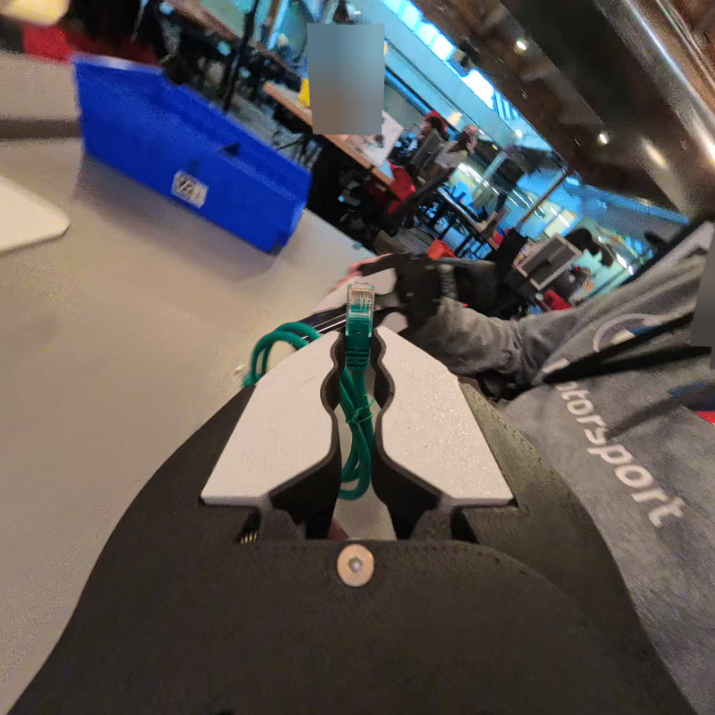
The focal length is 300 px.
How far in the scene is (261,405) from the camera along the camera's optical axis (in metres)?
0.086

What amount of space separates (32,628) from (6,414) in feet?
0.394

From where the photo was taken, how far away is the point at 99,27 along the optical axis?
7.095ft

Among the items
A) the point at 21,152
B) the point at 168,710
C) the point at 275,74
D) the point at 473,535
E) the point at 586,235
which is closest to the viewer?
the point at 168,710

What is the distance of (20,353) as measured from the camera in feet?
0.685

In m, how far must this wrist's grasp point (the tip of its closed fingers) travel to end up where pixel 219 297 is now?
0.283

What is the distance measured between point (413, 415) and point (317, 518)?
0.195 metres

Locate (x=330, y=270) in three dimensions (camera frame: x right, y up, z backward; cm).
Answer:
(-5.3, 17.3, -59.6)

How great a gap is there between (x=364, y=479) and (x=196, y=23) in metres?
4.116

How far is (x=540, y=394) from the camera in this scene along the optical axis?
38.2cm

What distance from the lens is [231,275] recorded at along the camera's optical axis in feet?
1.327

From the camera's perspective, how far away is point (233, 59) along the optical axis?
3326 mm

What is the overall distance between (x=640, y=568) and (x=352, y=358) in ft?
0.854

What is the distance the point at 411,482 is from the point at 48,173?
1.678 feet

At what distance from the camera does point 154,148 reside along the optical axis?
393 mm

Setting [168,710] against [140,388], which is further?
[140,388]

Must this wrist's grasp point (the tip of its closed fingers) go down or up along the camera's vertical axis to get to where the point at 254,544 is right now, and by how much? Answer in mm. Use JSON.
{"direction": "down", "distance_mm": 43}

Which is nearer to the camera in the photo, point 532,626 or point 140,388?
point 532,626

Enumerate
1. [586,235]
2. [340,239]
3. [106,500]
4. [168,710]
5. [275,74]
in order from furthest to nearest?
1. [275,74]
2. [586,235]
3. [340,239]
4. [106,500]
5. [168,710]

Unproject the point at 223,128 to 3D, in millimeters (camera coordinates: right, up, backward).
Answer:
(-241, 413, -540)

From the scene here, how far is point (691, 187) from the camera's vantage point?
365.3cm

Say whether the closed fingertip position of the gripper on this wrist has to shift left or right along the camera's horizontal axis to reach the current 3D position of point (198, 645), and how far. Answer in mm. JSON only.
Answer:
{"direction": "left", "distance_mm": 22}

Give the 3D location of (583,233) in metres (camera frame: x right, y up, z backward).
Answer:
(1.939, 1.065, -2.572)

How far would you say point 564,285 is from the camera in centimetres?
256.3

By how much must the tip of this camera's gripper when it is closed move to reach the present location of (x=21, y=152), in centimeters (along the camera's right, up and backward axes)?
(-38.1, 22.2, -19.6)

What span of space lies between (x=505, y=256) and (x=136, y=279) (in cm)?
275.8

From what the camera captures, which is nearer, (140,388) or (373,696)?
(373,696)
